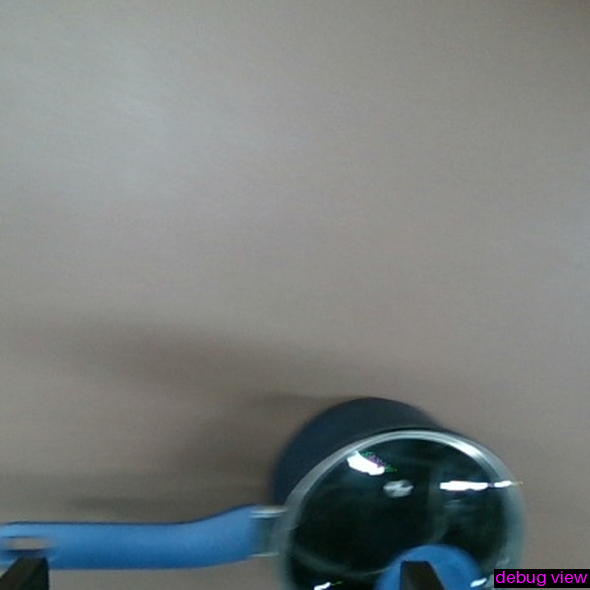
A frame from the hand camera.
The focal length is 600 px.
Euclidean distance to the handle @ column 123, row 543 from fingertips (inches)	8
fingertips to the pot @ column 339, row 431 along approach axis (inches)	10
